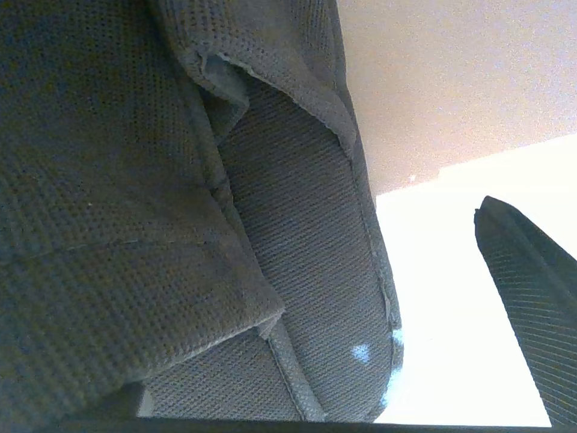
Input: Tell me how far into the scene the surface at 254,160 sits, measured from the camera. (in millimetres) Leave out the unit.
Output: 134
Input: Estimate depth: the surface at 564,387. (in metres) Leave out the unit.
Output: 0.078
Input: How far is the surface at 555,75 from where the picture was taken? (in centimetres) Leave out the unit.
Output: 17.7
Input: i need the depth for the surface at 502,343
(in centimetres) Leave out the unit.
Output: 27.1
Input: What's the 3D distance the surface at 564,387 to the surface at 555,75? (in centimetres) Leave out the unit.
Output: 15.6
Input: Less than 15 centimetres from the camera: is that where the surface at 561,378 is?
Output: Yes.
